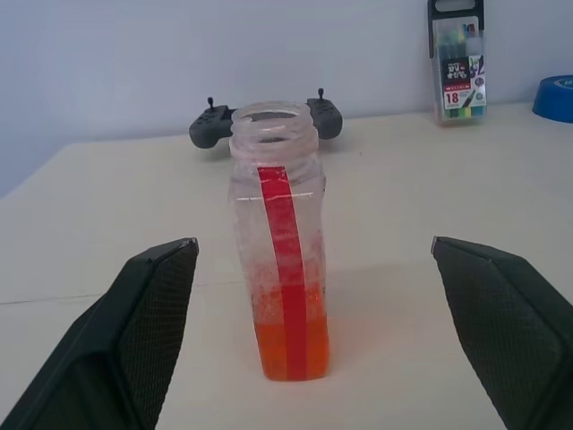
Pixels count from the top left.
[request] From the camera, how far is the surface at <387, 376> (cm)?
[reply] 20.9 cm
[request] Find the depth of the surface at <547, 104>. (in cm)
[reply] 54.8 cm
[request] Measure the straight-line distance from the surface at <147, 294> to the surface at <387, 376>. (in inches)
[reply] 7.2 in
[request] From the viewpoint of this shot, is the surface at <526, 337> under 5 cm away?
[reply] no
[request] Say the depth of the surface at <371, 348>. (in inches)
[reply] 8.9 in
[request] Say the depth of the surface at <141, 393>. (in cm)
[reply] 6.5 cm
